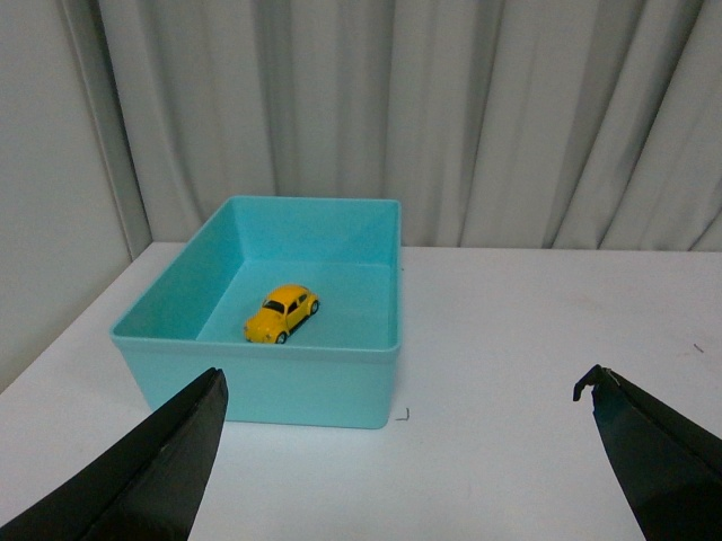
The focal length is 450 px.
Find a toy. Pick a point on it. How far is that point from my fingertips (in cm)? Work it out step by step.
Where the fingertips would meet: at (400, 371), depth: about 10.2 cm
Toy: at (289, 304), depth: about 49.6 cm
Forward = object depth - fingertip depth = 49.6 - 10.2 = 39.4 cm
Right of the fingertips: about -8.7 cm
Down from the fingertips: about 0.9 cm
Distance = sqrt(forward^2 + right^2 + down^2) = sqrt(39.4^2 + (-8.7)^2 + 0.9^2) = 40.4 cm
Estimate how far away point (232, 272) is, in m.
0.616
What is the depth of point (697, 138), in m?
0.587
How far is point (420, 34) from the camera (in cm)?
53.7
